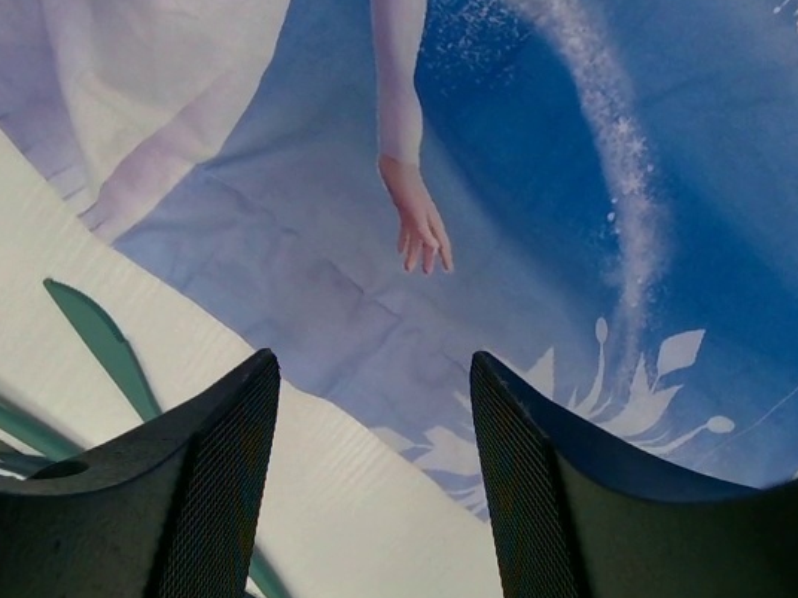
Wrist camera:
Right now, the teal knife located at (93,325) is 5.6 inches from the gripper tips.
